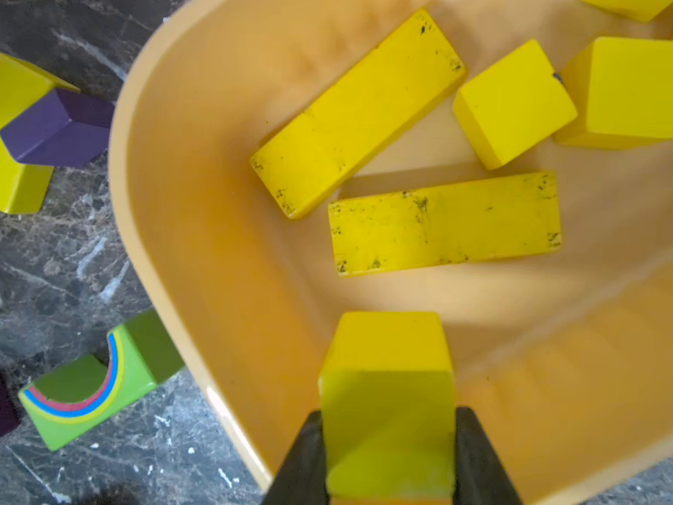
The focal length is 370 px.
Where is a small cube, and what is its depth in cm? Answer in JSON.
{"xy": [514, 104], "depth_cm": 12.7}
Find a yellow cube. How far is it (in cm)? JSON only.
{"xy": [387, 378], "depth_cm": 8.0}
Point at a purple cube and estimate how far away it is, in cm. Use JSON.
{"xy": [58, 134], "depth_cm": 14.7}
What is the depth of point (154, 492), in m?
0.185
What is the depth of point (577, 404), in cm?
12.3
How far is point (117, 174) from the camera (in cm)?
10.5
